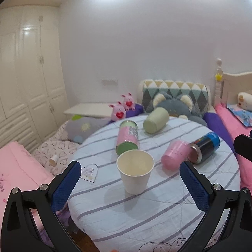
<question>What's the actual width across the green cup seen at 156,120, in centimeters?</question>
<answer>7.8 cm</answer>
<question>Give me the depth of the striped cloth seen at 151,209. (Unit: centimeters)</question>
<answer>20.4 cm</answer>
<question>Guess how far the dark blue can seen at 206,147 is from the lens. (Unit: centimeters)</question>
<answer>27.8 cm</answer>
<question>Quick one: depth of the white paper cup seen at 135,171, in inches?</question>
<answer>9.8 in</answer>
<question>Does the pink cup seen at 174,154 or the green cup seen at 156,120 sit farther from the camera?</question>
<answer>the green cup</answer>
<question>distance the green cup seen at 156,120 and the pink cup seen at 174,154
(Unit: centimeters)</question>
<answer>19.1 cm</answer>
